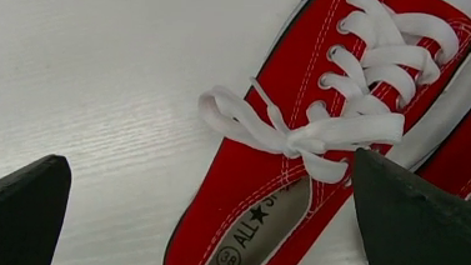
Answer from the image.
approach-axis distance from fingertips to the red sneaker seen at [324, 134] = 3 centimeters.
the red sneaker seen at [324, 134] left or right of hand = Right.
